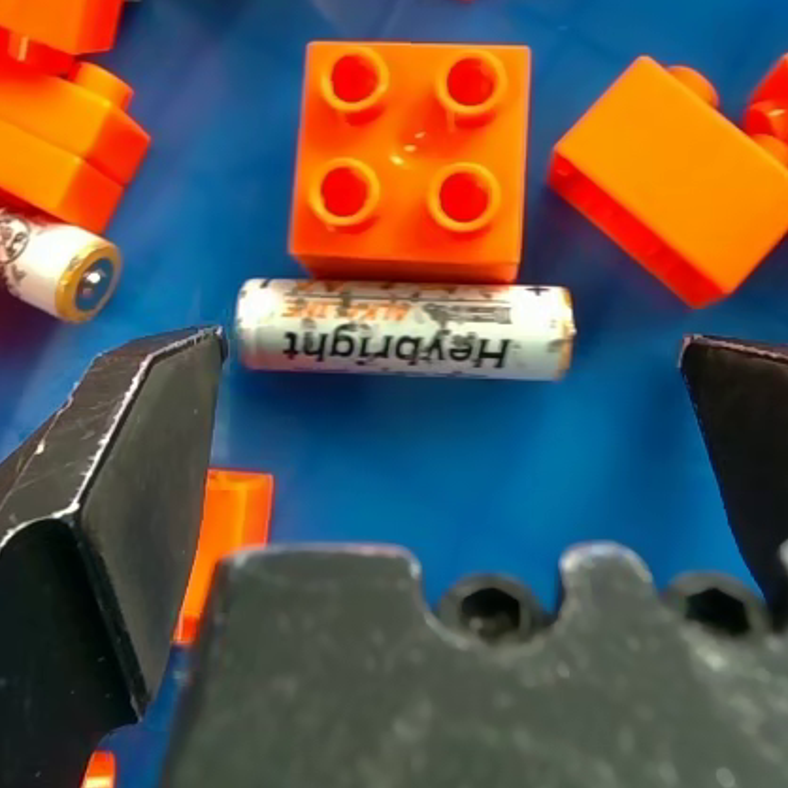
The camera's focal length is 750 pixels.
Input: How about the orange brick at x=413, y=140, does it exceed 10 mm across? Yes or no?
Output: Yes
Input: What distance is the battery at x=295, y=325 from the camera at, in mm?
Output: 102 mm
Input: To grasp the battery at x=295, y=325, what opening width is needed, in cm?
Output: 1.2 cm
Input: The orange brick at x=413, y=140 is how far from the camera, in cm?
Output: 9.5 cm
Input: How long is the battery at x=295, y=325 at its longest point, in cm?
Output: 4.7 cm
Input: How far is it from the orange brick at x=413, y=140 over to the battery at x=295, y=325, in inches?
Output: 1.2 in
